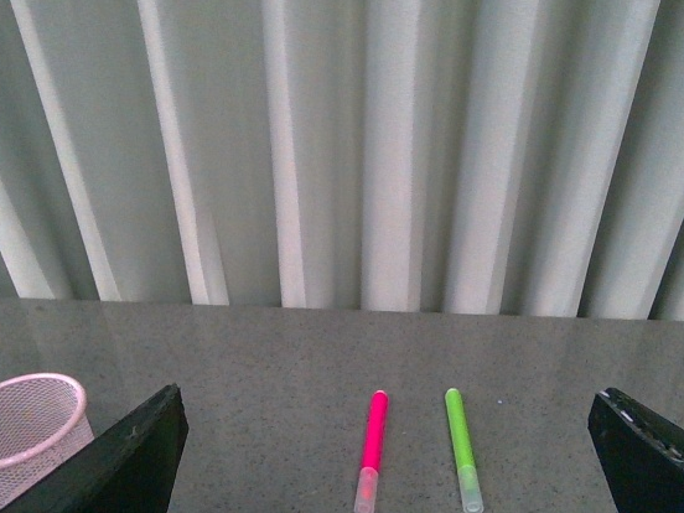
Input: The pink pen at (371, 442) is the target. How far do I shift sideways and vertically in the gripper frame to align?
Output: right: 0.019 meters, down: 0.262 meters
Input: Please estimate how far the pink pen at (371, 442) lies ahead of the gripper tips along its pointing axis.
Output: 0.232 meters
